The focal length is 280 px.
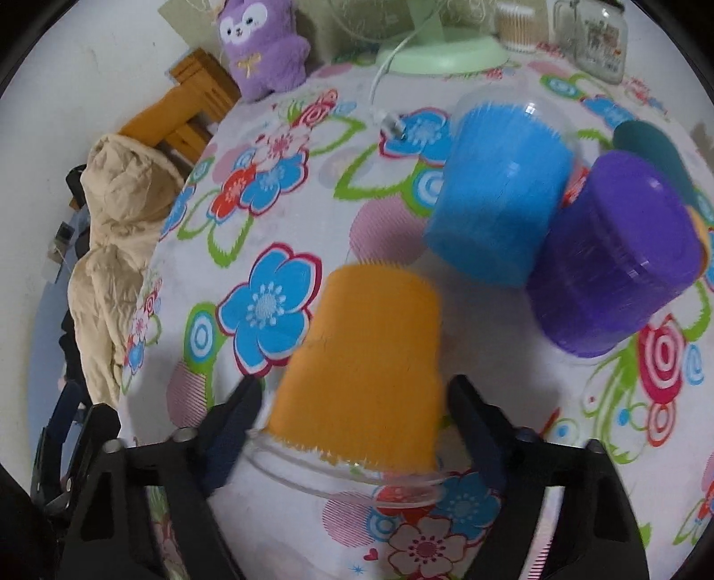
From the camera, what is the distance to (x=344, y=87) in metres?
0.251

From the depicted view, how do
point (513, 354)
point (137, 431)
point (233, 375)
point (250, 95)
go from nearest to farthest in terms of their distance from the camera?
point (513, 354) → point (233, 375) → point (137, 431) → point (250, 95)

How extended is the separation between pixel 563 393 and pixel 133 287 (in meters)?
0.562

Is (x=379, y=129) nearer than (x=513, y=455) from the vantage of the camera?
No

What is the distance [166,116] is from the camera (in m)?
0.369

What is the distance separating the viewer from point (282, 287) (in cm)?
17.7

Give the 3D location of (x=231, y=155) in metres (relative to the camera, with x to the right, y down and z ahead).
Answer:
(-0.150, -0.183, 0.275)

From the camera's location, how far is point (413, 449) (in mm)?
75

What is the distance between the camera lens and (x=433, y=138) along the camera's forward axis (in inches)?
6.95

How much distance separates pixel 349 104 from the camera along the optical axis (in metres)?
0.231

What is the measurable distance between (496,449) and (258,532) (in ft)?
0.531

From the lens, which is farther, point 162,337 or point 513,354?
point 162,337

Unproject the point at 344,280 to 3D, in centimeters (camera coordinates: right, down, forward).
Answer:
(-0.4, -1.0, 10.4)

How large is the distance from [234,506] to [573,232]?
23.6cm

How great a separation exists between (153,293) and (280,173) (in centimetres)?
18.6

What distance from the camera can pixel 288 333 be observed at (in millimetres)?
164

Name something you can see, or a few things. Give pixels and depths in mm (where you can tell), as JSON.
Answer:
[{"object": "purple cup", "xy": [616, 259]}, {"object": "blue cup", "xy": [496, 192], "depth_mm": 89}, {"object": "orange cup", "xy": [362, 362], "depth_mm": 82}, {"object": "dark teal cup", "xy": [647, 143]}]

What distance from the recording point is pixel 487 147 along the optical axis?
0.295 ft
